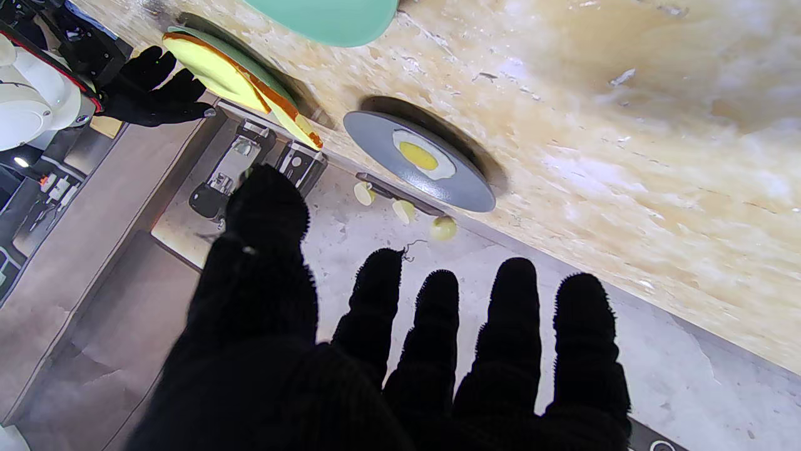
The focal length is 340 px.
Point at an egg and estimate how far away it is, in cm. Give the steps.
Pixel: (421, 154)
Endpoints: (394, 132), (450, 177)
Span in pixels = sqrt((450 - 394)^2 + (177 - 132)^2) = 72 px
Physical span ≈ 7.7 cm
Depth = focal length * physical span / span in pixels = 340 * 7.7 / 72 = 36.4 cm
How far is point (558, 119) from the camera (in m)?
0.198
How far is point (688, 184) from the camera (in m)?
0.188
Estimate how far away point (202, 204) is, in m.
0.680
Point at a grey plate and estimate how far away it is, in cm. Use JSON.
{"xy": [443, 190], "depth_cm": 41.5}
